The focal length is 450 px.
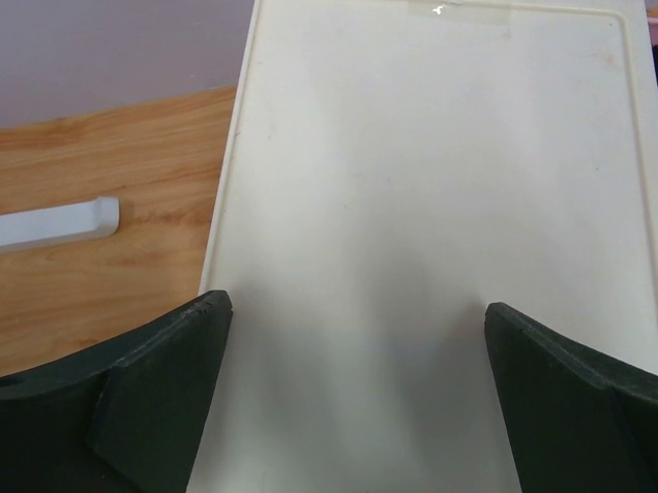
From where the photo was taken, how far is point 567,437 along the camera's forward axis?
87 millimetres

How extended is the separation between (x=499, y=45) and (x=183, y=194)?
0.328 metres

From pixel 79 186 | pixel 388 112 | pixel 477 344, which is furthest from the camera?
pixel 79 186

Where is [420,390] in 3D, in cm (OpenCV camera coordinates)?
(3.1, 4.8, 14.6)

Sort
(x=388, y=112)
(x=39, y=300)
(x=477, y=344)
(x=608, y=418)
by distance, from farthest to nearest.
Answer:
(x=39, y=300), (x=388, y=112), (x=477, y=344), (x=608, y=418)

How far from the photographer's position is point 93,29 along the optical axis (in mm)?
381

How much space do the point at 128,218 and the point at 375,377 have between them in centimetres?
35.4

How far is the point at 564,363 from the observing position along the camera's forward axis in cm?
8.9

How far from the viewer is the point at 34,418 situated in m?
0.063

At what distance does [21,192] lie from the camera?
445mm

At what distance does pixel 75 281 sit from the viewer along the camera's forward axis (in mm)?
413

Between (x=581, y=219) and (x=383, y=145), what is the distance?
0.079 m

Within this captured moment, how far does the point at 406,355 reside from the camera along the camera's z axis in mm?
150

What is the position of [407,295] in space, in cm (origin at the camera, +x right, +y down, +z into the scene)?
(2.8, 1.7, 15.5)

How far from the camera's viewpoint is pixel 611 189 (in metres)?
0.161

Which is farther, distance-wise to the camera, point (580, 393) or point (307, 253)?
point (307, 253)

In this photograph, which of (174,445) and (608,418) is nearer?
(608,418)

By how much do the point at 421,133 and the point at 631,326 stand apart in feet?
0.335

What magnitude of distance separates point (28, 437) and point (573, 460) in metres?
0.093

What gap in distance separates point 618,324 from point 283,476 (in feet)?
0.401

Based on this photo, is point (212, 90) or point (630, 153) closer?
point (630, 153)

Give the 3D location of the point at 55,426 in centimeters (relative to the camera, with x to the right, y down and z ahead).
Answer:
(-4.0, 2.6, 6.7)

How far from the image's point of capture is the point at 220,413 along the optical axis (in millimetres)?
145
